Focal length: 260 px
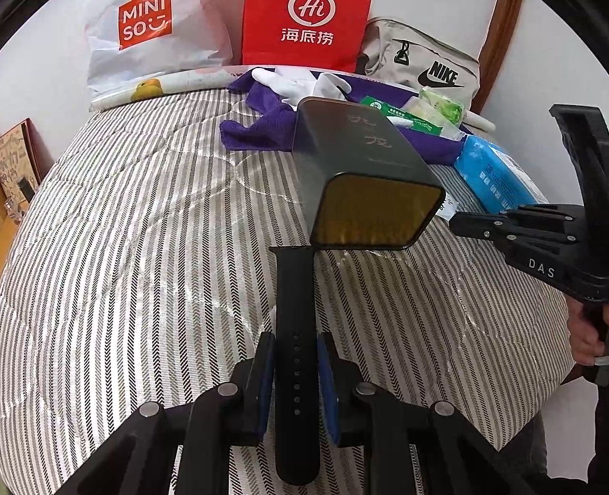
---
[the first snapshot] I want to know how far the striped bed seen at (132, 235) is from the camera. 15.7 centimeters
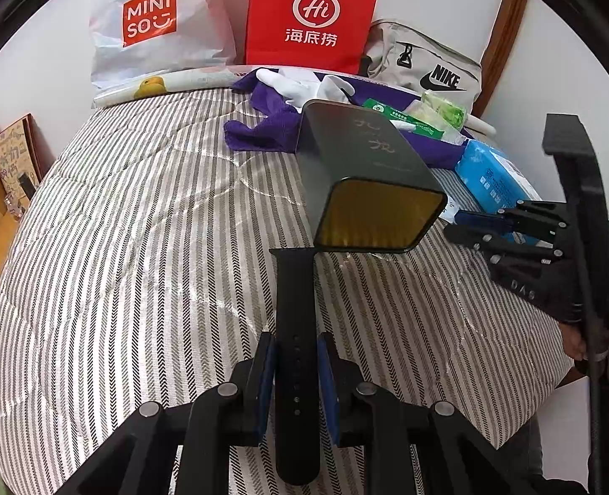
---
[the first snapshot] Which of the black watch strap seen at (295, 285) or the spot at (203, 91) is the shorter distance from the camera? The black watch strap seen at (295, 285)
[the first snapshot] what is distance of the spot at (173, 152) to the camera 22.4 centimeters
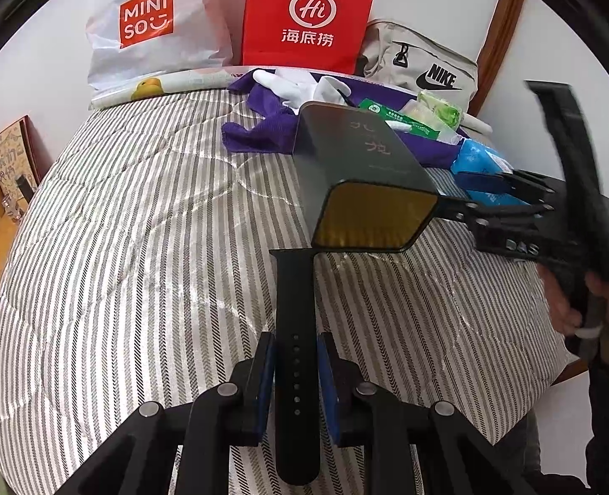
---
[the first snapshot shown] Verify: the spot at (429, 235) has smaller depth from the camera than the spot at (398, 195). No
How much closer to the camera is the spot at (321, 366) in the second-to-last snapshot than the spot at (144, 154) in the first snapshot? 12.1 centimeters
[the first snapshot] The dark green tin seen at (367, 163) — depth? 13.3 centimeters
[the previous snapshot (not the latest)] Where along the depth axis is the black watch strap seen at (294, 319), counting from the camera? 12.8 centimeters
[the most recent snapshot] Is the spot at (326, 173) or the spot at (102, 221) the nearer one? The spot at (326, 173)
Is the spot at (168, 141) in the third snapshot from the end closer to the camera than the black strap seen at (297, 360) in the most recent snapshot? No
